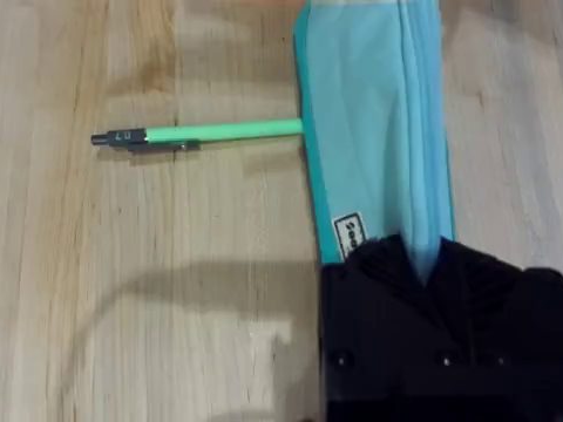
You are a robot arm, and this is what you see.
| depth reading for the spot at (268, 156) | 11 inches |
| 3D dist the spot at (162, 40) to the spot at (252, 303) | 8 inches |
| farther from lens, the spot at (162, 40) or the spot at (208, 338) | the spot at (162, 40) |
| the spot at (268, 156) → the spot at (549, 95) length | 8 inches |
